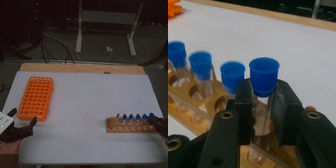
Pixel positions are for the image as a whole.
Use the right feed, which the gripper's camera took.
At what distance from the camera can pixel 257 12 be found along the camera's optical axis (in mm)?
522

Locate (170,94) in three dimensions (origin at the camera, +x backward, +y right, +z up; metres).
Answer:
(-0.138, -0.076, -0.009)

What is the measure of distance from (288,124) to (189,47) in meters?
0.330

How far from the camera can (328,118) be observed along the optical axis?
0.689 feet

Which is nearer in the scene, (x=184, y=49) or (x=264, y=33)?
(x=184, y=49)

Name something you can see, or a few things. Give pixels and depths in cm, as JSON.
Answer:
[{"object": "blue-capped tube", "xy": [263, 94], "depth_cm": 8.3}]

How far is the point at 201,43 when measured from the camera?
1.176ft

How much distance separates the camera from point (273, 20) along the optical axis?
0.432 meters

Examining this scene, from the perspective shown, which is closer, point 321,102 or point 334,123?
point 334,123

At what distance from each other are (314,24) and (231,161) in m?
0.481

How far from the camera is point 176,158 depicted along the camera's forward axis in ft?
0.164

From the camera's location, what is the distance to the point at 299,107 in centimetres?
7.5

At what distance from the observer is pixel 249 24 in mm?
421

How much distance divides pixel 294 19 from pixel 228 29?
0.213m

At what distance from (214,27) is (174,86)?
1.046ft

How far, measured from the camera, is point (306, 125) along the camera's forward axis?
65 millimetres

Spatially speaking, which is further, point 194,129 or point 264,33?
point 264,33

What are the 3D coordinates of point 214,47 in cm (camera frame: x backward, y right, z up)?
(-34.2, -8.5, 8.2)
